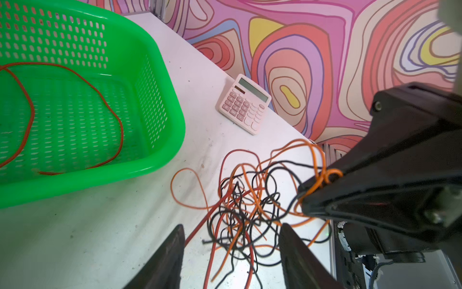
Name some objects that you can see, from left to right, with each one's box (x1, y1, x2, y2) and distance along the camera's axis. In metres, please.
1. green plastic basket: [0, 0, 185, 208]; 0.232 m
2. pink calculator: [217, 74, 271, 135]; 0.443 m

